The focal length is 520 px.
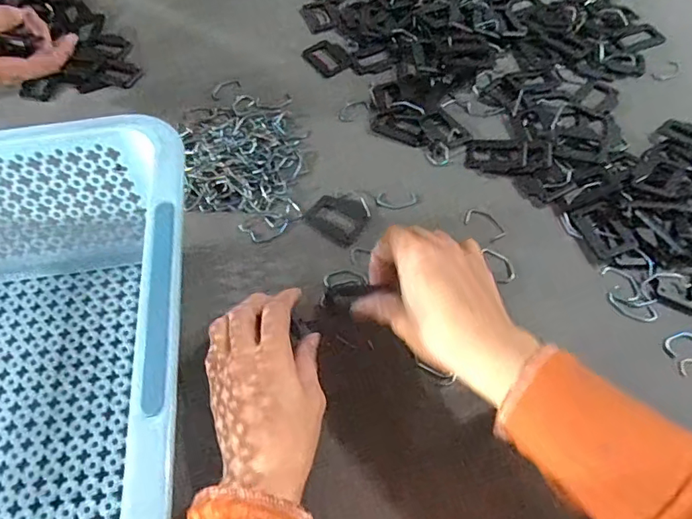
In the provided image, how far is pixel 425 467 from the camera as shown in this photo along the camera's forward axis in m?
0.338

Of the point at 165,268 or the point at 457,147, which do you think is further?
the point at 457,147

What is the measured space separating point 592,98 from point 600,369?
0.933 feet

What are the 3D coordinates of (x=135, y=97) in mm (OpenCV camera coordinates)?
(-223, -171, 551)

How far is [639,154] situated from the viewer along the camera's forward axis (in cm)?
47.0

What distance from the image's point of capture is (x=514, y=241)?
0.430 metres

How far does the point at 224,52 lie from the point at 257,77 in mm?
59

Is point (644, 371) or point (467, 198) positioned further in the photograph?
point (467, 198)

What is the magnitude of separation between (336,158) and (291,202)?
6.6 cm

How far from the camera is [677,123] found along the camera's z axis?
19.15 inches

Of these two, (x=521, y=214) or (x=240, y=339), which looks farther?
(x=521, y=214)

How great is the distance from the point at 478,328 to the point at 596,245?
7.20 inches

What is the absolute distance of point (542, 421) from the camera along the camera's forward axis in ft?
0.871

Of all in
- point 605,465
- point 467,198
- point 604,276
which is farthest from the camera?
point 467,198

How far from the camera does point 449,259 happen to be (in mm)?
321

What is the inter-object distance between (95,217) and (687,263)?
465mm

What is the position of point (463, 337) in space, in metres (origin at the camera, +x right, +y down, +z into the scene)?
(0.067, 0.045, 0.299)

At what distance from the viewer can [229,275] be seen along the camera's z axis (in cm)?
42.2

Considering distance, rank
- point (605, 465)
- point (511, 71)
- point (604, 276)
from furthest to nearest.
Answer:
point (511, 71) → point (604, 276) → point (605, 465)

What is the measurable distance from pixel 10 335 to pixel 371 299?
283mm

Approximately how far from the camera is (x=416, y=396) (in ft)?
1.179

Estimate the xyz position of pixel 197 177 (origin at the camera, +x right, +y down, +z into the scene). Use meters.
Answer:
(-0.133, -0.073, 0.467)

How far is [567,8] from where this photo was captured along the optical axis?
57.1 cm
